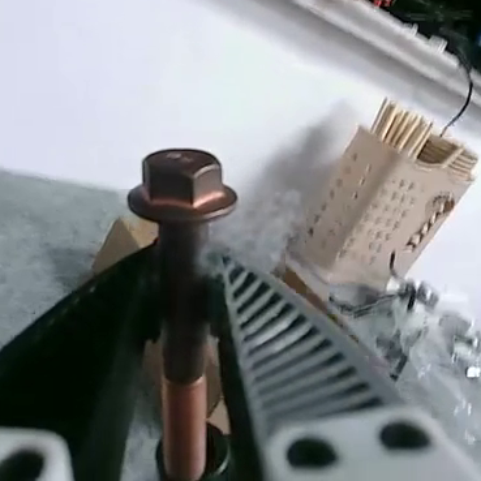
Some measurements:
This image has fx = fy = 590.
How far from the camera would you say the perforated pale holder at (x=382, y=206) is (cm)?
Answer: 56.4
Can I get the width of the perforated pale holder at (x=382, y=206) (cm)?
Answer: 12.4
